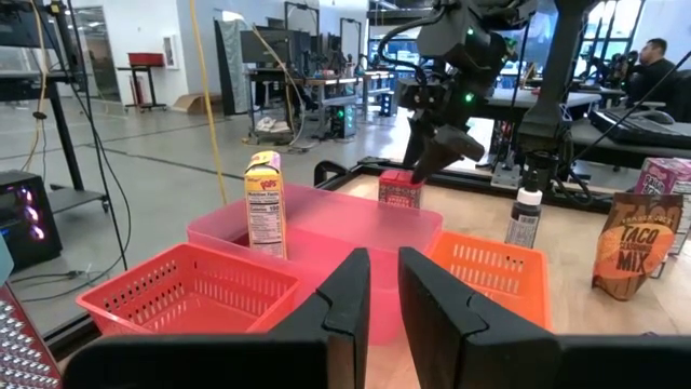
Q: To carry something from the packet at pixel column 637, row 237 over to the small dark bottle at pixel column 526, row 210, which direction in the camera image does the arm travel, right or left?
A: left
Q: The packet at pixel column 637, row 237 lands on which side, right or left, if the image is flipped side-to-side?
A: left
Q: A crop window starts centred on the image; to bring it closer to the small dark bottle at pixel column 526, row 210, should it slide right or left?
A: right
